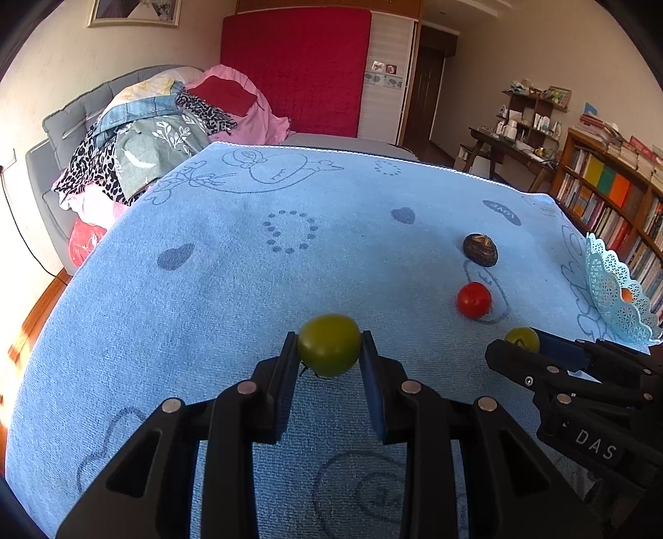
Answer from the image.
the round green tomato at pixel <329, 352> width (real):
28 mm
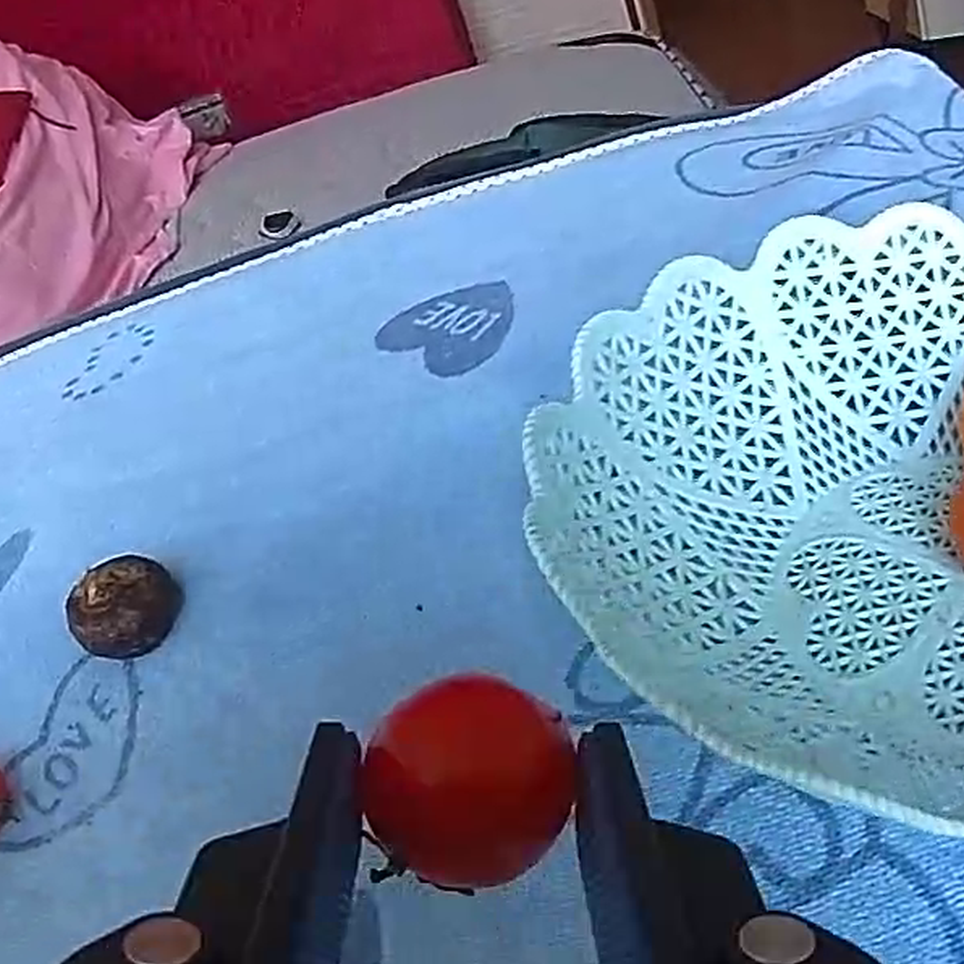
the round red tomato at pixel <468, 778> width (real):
25 mm
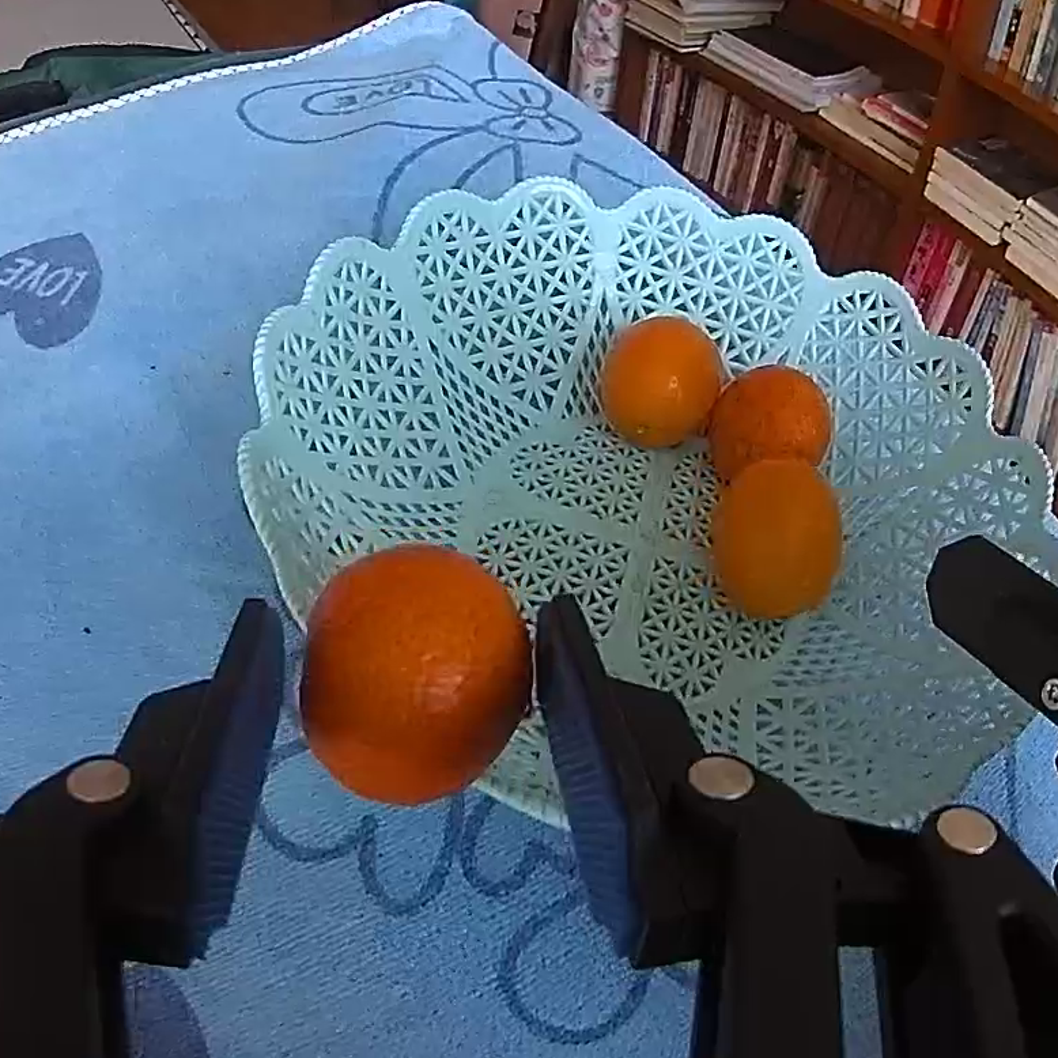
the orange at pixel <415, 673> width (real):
30 mm
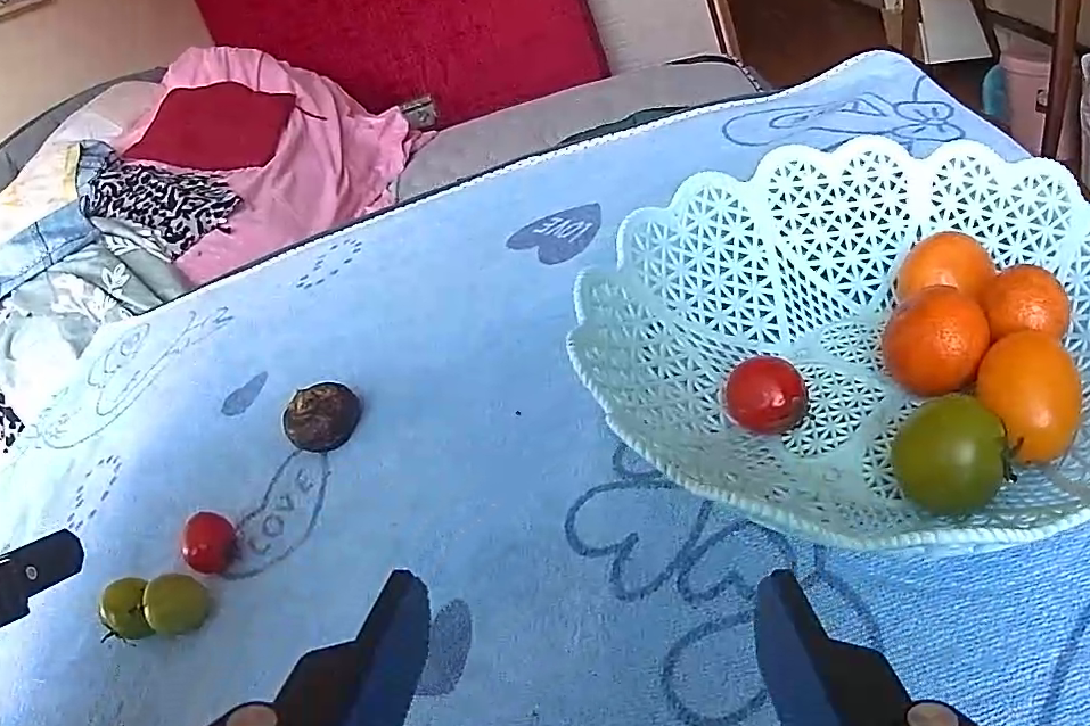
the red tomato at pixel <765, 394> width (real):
29 mm
